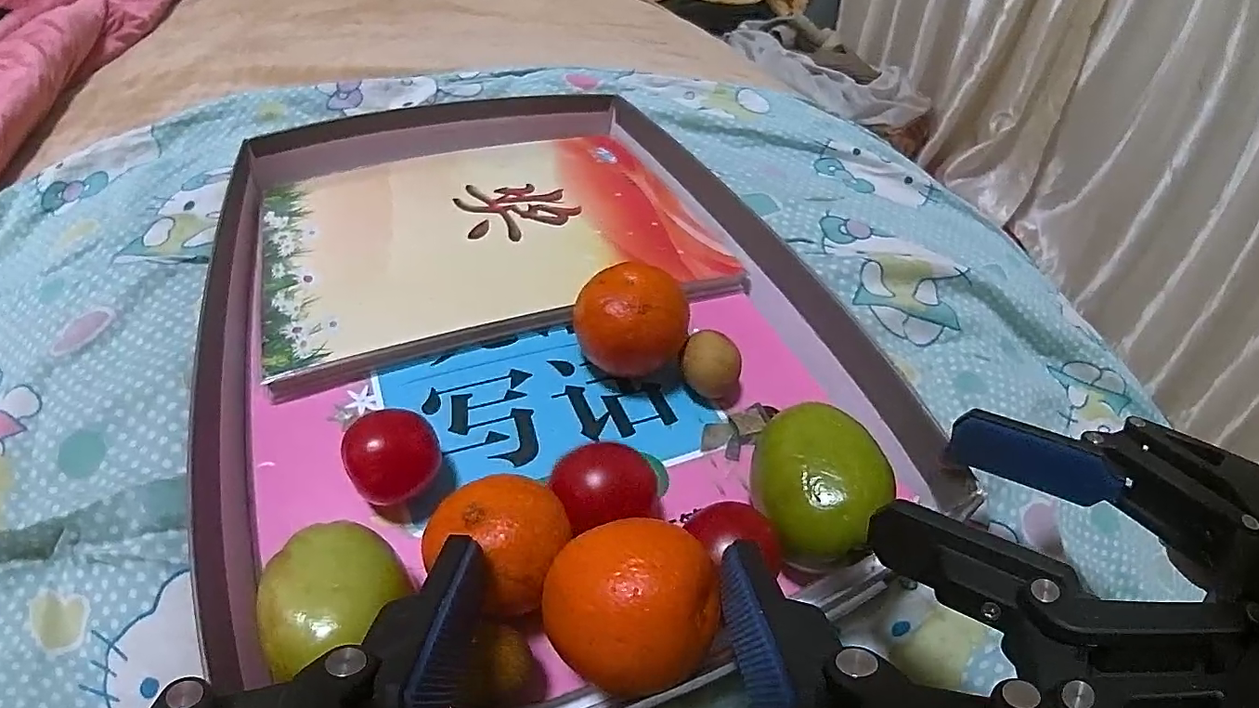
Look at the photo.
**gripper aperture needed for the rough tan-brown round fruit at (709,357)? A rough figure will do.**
I'd estimate 2cm.

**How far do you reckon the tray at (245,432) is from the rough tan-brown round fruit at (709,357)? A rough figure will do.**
~16cm

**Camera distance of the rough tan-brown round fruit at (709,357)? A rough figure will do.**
It's roughly 20cm from the lens.

